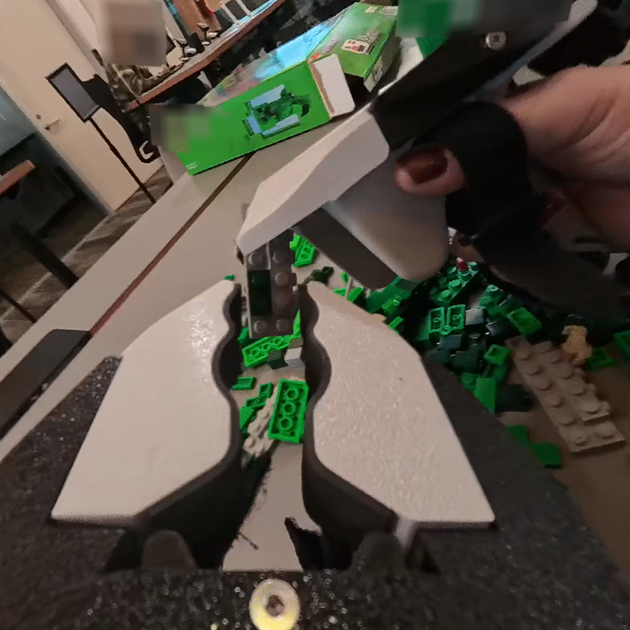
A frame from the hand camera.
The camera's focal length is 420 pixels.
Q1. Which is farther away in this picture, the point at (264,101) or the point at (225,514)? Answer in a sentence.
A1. For the point at (264,101) versus the point at (225,514), the deeper object is the point at (264,101).

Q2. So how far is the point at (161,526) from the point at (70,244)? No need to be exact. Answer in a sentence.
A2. The point at (161,526) and the point at (70,244) sit about 4.41m from each other.

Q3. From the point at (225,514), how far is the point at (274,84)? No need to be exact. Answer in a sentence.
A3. The distance separating the point at (225,514) and the point at (274,84) is roughly 0.54m.

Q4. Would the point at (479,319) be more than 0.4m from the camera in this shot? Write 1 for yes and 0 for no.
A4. 0

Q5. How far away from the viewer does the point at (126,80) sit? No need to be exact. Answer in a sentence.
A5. The picture puts the point at (126,80) at a depth of 2.69m.

